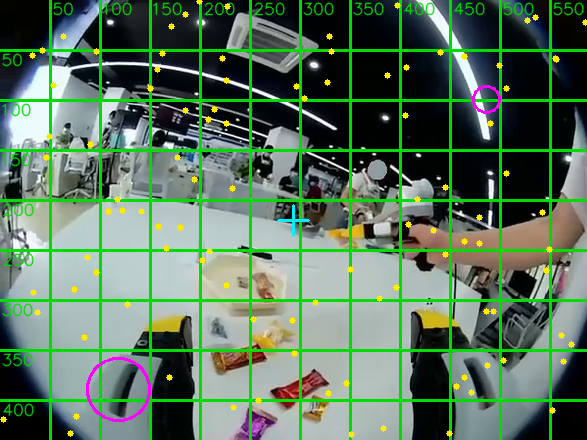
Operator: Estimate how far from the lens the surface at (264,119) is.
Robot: approximately 17.1 ft
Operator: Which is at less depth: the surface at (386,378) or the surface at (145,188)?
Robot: the surface at (386,378)
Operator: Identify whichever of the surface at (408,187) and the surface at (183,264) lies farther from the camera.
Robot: the surface at (183,264)
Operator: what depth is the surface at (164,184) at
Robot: approximately 5.6 ft
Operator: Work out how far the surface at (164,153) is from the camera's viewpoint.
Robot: approximately 5.6 ft
